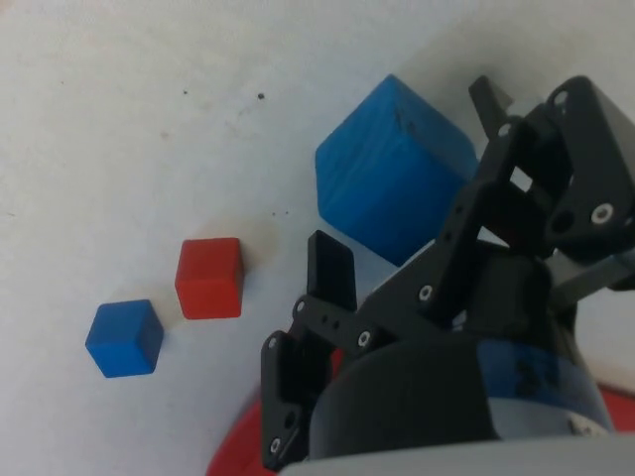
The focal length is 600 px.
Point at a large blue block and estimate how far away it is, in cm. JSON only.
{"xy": [393, 166], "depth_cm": 22.0}
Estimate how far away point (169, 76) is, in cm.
24.6
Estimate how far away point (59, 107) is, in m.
0.254
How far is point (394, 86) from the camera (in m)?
0.239
